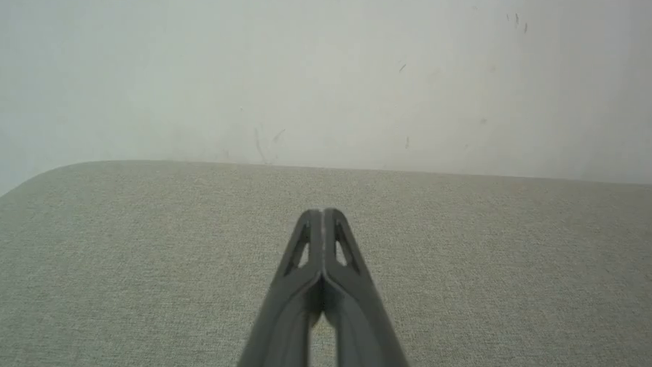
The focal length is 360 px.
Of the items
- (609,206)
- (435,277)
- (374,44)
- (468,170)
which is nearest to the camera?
(435,277)

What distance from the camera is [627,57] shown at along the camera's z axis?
546 mm

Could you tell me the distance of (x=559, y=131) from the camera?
0.611m

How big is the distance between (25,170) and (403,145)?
68.8 cm

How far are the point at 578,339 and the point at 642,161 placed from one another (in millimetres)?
599

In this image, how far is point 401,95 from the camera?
577mm

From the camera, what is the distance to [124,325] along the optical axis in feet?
0.821

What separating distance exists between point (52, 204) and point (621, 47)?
0.817 m

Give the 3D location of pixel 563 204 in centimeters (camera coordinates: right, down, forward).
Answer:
(27.2, 2.4, 40.3)

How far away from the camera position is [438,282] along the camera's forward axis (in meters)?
0.286

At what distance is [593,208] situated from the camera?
39.9 cm

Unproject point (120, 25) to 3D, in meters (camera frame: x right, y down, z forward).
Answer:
(-0.305, -0.235, 0.523)

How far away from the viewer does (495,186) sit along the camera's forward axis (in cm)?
43.6

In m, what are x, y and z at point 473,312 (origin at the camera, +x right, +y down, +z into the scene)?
(0.107, 0.094, 0.263)

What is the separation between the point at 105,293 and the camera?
0.898 ft

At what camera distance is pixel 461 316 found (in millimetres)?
259

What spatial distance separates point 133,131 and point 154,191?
0.828 ft

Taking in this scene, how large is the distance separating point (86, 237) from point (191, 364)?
0.604 feet

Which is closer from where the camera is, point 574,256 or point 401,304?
point 401,304

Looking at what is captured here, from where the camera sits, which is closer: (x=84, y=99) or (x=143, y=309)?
(x=143, y=309)

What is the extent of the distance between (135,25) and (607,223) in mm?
662

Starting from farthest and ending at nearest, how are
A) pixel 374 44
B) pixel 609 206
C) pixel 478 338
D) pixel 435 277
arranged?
pixel 374 44, pixel 609 206, pixel 435 277, pixel 478 338

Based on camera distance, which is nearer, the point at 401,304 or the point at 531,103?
the point at 401,304
